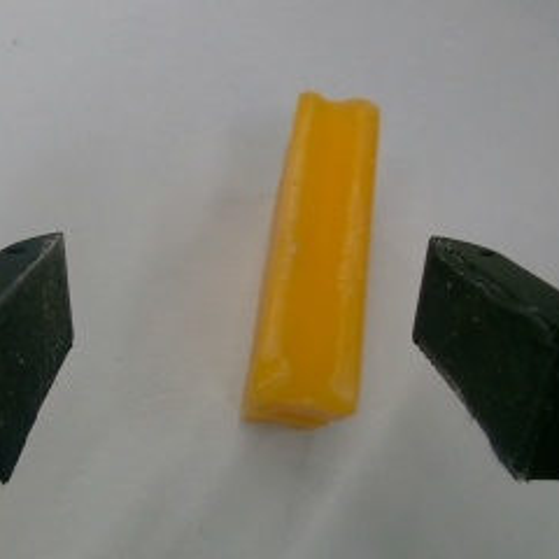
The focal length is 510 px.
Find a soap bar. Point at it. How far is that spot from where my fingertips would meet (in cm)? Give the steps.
Where the fingertips would meet: at (234, 257), depth: about 10.8 cm
Soap bar: at (303, 380), depth: about 13.9 cm
Forward = object depth - fingertip depth = 13.9 - 10.8 = 3.1 cm
Right of the fingertips: about 2.0 cm
Down from the fingertips: about 3.2 cm
Distance = sqrt(forward^2 + right^2 + down^2) = sqrt(3.1^2 + 2.0^2 + 3.2^2) = 4.9 cm
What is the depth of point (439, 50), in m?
0.270
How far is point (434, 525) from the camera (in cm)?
18.9
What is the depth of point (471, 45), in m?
0.270
